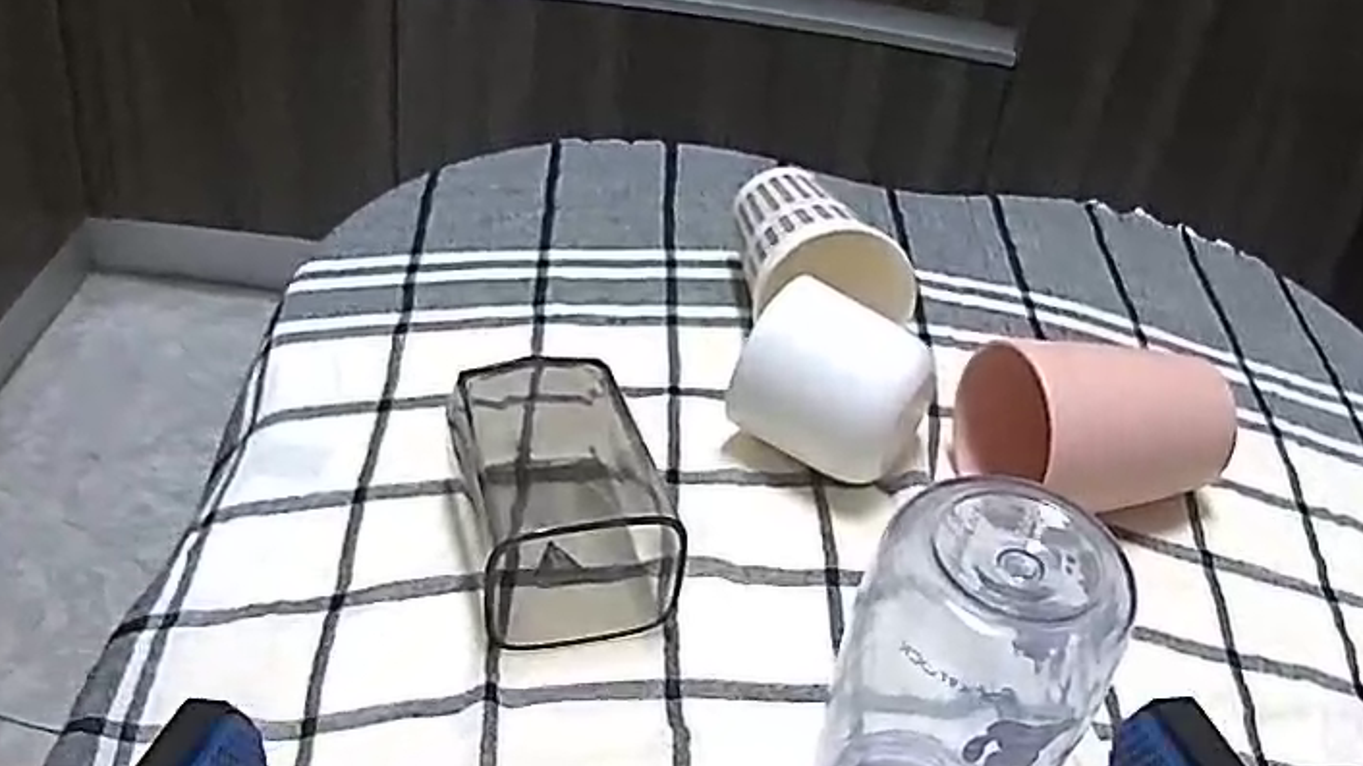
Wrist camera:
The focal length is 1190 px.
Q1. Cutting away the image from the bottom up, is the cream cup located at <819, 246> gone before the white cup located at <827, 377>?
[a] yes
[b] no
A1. [b]

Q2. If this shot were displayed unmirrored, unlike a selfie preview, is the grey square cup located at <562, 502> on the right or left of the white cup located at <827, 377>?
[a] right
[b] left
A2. [b]

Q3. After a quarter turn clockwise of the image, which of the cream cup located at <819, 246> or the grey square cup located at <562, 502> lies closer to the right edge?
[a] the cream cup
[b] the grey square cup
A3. [a]

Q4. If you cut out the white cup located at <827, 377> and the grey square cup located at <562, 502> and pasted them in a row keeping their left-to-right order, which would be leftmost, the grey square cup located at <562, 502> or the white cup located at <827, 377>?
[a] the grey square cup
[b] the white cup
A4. [a]

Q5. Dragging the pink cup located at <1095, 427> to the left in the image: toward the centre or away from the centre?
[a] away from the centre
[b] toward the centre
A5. [b]

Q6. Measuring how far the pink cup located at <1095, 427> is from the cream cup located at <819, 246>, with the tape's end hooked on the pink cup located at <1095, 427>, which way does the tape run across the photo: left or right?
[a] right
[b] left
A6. [b]

